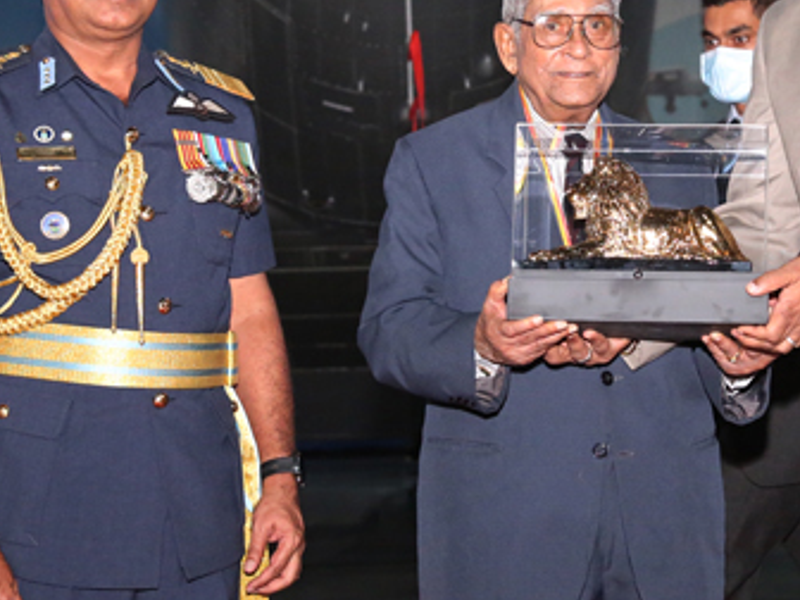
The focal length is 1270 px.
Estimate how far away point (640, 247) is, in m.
1.655
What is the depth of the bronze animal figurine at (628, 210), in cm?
164.6
